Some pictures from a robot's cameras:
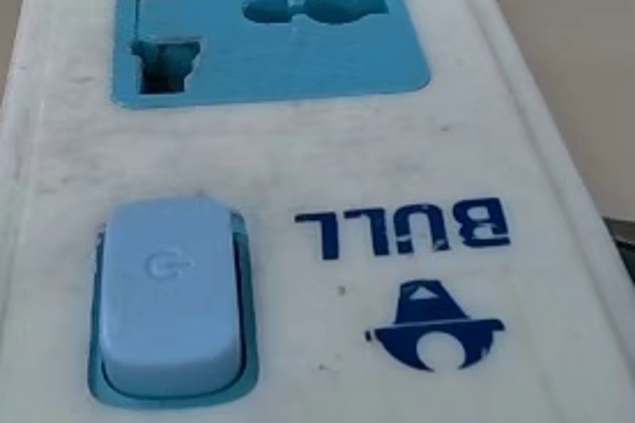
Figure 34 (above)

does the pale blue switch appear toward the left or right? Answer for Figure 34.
left
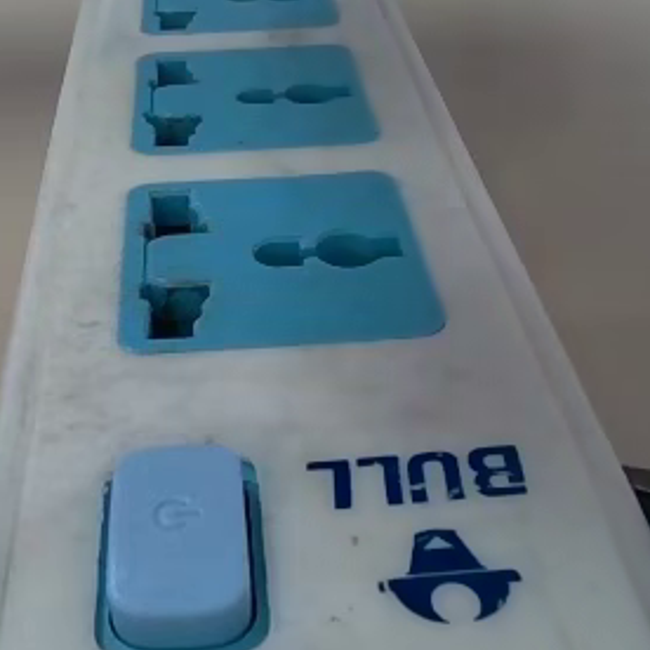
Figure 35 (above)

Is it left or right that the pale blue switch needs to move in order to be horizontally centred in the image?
right
